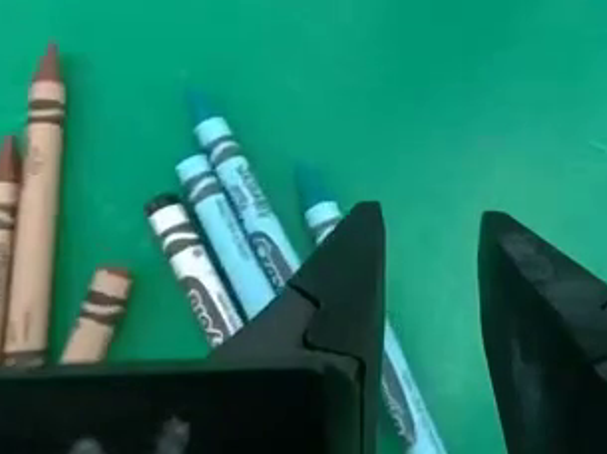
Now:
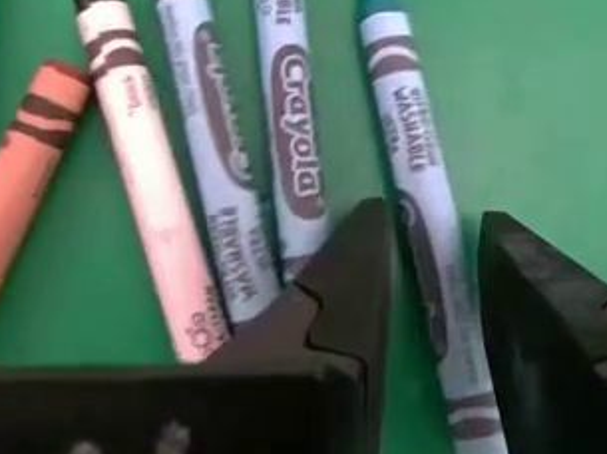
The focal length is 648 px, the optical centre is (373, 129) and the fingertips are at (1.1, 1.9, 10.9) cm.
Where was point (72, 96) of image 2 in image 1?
[119, 288]
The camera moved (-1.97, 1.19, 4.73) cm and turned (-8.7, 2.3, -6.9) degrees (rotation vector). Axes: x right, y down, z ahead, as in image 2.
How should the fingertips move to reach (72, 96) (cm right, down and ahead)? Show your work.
In image 1: (119, 288)
Lens distortion: small
Without the rotation = (119, 288) rotated by (8.7, -2.3, 6.9) degrees = (83, 156)
Disparity in y = 156 - 96 = 60 px
Pixels from centre = 156 - 129 = 27 px
Depth = (focal length * move down - pixels from centre * move ahead) / disparity = (648 * 1.19 - 27 * 4.73) / 60 = (771.12 - 127.71) / 60 = 643.41 / 60 = 10.7 cm
Right of the camera = (x - centre x) * depth / focal length = (72 - 373) * 10.7 / 648 = -5.0 cm
Down from the camera = (y - centre y) * depth / focal length = (96 - 129) * 10.7 / 648 = -0.5 cm
Offset = (right, down, depth) - fingertips = (-5.0, -0.5, 10.7) - (1.1, 1.9, 10.9) = (-6.1, -2.4, -0.2) cm
Is that point where the fingertips would close? no
